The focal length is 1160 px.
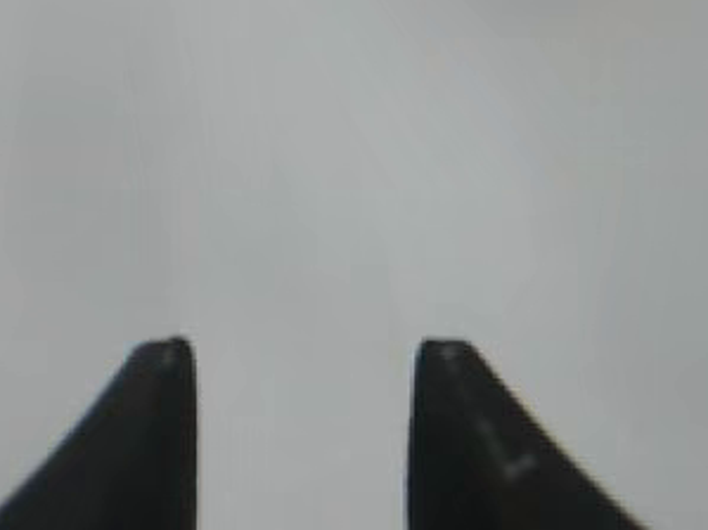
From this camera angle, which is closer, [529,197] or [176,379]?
[176,379]

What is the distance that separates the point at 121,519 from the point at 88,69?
337mm

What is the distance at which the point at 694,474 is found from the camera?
1.059 feet

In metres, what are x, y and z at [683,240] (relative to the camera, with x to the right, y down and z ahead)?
(0.100, -0.008, 0.366)

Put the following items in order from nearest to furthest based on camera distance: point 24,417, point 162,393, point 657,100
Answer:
point 162,393 < point 24,417 < point 657,100

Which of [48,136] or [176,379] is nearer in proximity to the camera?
[176,379]

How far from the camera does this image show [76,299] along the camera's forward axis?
0.347m

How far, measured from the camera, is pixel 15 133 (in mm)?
384

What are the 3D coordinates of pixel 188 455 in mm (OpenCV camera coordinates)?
(-15, 17, 109)

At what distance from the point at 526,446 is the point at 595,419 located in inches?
9.46

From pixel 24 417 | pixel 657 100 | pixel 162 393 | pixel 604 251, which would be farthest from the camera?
pixel 657 100

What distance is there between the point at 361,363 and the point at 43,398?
90mm

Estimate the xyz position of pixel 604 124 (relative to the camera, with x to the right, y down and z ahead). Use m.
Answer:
(0.083, -0.047, 0.392)

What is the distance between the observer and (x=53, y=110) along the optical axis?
15.37 inches

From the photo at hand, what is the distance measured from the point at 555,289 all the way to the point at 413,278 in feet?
0.137

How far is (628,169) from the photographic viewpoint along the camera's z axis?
38.1cm

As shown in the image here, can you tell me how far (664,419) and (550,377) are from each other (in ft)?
0.102

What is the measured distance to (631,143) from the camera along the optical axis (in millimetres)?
387

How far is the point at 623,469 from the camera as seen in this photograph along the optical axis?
0.323m

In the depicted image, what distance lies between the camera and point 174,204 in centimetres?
36.9

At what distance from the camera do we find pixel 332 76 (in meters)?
0.402

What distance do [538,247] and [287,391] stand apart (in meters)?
0.091

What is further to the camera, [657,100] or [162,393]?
[657,100]
